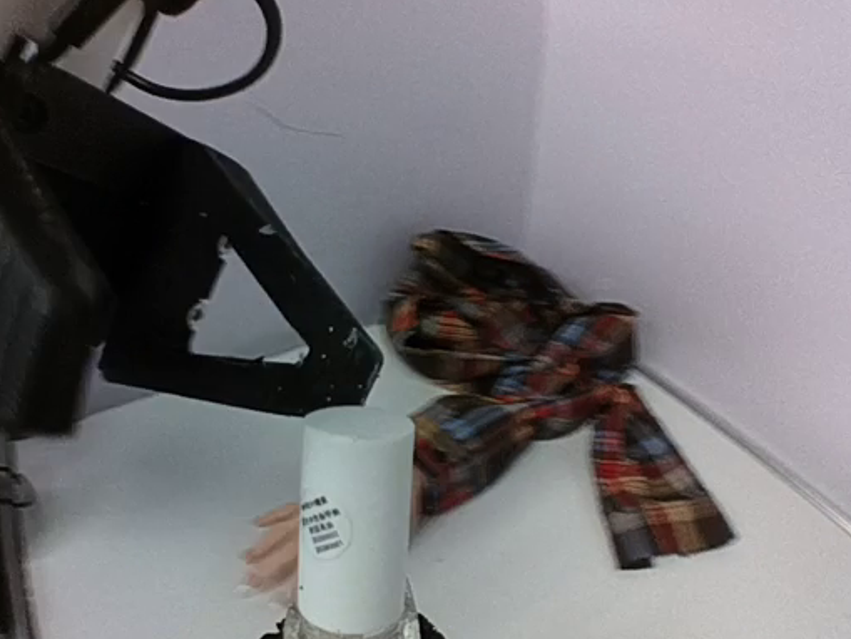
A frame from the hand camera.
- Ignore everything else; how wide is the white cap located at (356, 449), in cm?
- 1.5 centimeters.
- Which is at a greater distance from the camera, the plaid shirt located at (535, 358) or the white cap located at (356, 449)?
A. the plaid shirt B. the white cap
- A
